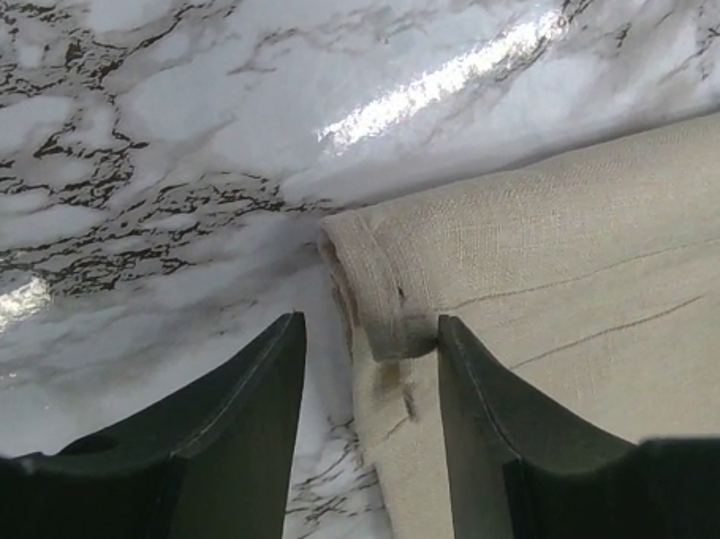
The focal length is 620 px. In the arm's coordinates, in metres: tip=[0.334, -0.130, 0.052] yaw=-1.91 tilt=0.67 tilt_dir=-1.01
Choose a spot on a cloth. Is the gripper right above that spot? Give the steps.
Cloth: at (662, 275)
Spot straight below the gripper: (353, 311)
Error right in the image ≈ 0.127 m
Error up in the image ≈ -0.019 m (measured parallel to the ground, though from here the point appears above the landing spot)
Image right, in the arm's axes = (cos(yaw), sin(yaw)) = (cos(-1.91), sin(-1.91)) = (-0.333, -0.943)
Image up, in the arm's axes = (-sin(yaw), cos(yaw)) = (0.943, -0.333)
Move = error right * image right + error up * image up = 0.127 * (-0.333, -0.943) + (-0.019) * (0.943, -0.333) = (-0.060, -0.113) m
Target = tip + move = (0.334, -0.130) + (-0.060, -0.113) = (0.274, -0.243) m
Length of the move = sqrt((-0.060)^2 + (-0.113)^2) = 0.128 m
Lined up (within 0.02 m)? 0.128 >= 0.02, so no
